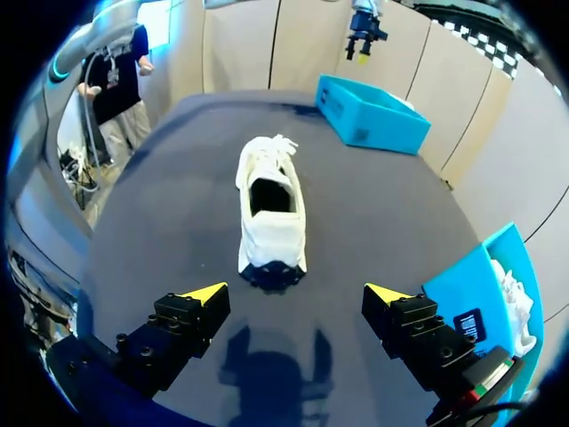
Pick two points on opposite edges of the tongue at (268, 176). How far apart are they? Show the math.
True size ~ 4.7 cm
Edge pixels: (250, 175), (289, 179)
Size in pixels = sqrt((289 - 250)**2 + (179 - 175)**2) = 39 px
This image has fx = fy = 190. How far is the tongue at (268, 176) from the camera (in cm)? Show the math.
Depth = focal length * true size / size in pixels = 190 * 4.7 / 39 = 22.9 cm
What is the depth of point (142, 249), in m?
0.230
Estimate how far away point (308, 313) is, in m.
0.220
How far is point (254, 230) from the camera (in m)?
0.168
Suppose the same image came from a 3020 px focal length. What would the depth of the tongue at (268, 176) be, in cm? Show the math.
Depth = focal length * true size / size in pixels = 3020 * 4.7 / 39 = 363.9 cm
